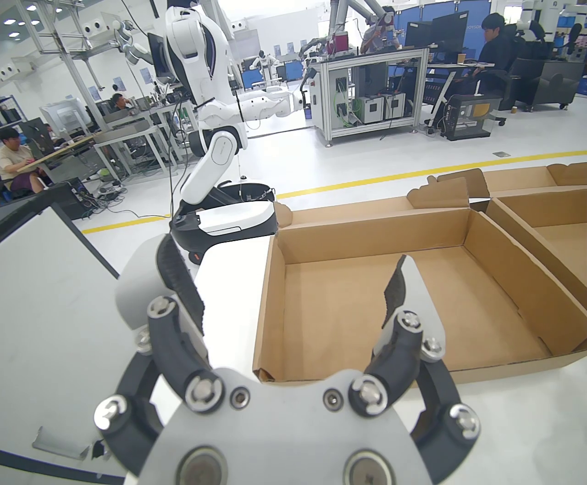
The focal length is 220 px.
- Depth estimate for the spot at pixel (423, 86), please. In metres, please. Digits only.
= 2.515
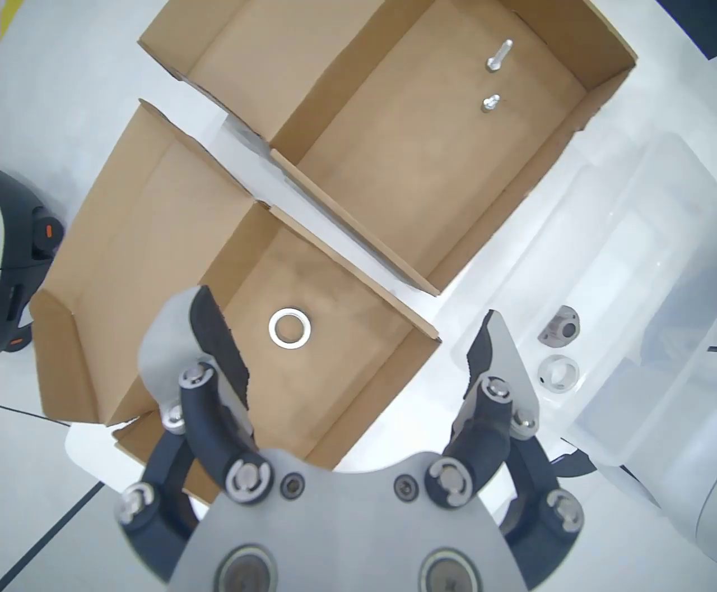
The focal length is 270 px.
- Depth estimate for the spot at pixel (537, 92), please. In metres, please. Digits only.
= 0.290
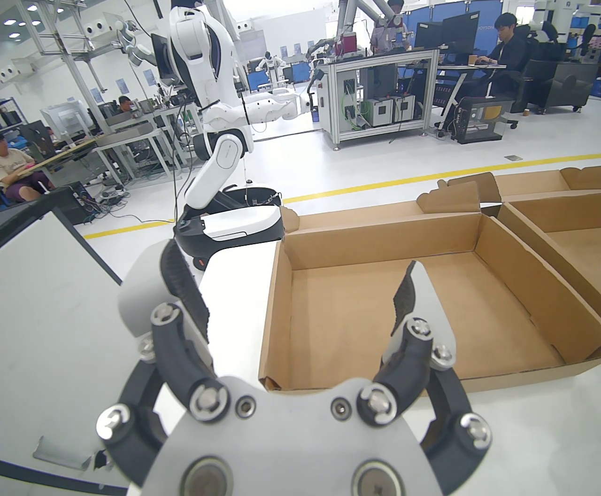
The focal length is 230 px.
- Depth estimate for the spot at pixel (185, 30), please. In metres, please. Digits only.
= 0.791
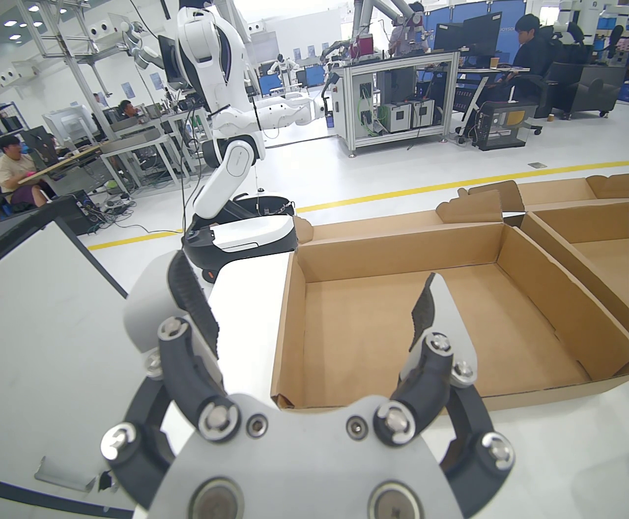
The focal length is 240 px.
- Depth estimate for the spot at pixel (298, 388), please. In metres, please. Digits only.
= 0.245
